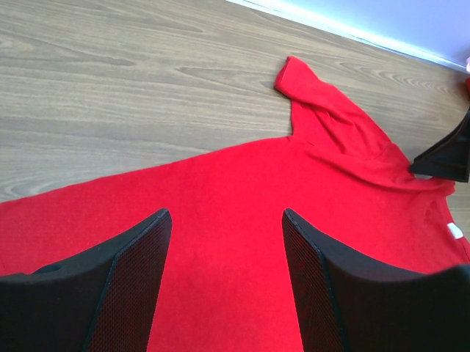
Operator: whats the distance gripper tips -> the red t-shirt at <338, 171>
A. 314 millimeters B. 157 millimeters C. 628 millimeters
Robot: A
